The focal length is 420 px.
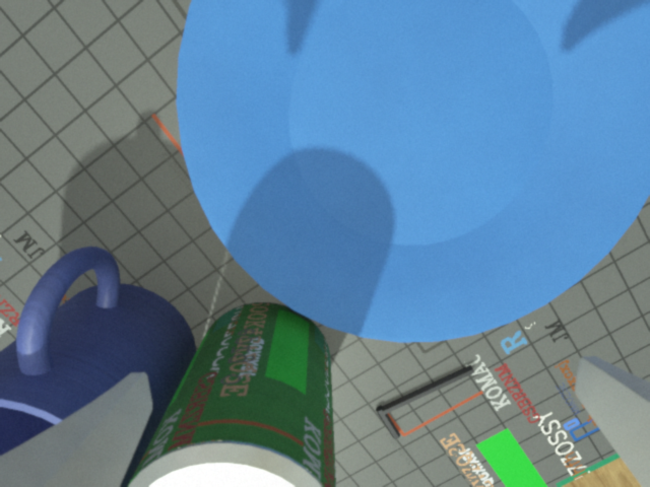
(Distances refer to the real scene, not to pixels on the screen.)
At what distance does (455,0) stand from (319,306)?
0.154 metres

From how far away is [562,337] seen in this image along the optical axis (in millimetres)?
243

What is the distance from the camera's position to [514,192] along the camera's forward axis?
21.3 cm

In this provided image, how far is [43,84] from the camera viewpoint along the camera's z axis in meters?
0.199

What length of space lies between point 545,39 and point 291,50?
4.52 inches

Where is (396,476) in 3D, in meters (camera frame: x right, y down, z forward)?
(0.046, 0.150, 0.272)

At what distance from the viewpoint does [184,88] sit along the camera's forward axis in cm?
18.0

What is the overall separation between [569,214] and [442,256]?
0.208ft

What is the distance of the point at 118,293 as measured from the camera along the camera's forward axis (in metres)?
0.207

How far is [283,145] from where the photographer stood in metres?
0.204

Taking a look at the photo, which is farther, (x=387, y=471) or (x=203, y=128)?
(x=387, y=471)

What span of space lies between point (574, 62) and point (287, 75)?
5.12 inches

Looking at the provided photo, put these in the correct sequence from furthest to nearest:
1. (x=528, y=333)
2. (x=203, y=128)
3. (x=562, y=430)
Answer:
(x=562, y=430) > (x=528, y=333) > (x=203, y=128)

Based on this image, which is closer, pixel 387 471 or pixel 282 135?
pixel 282 135

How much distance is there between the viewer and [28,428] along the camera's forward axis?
0.683 ft

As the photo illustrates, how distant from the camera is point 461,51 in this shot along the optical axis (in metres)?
0.193

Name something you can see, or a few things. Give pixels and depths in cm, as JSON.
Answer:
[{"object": "hex key", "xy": [417, 395], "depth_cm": 24.8}, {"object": "can", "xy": [249, 408], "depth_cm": 14.9}, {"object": "plate", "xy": [416, 151], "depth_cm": 20.6}, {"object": "mug", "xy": [88, 350], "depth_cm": 17.3}]

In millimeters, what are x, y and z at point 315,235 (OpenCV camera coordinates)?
(-5, -4, 214)
